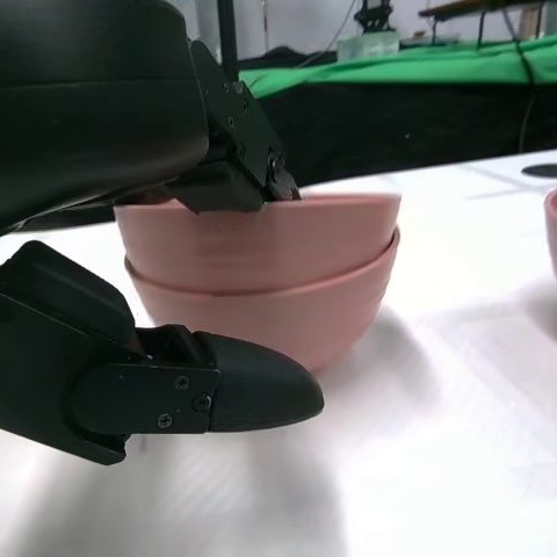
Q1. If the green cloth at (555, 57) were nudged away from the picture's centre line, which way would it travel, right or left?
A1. right

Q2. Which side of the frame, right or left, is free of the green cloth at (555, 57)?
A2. left

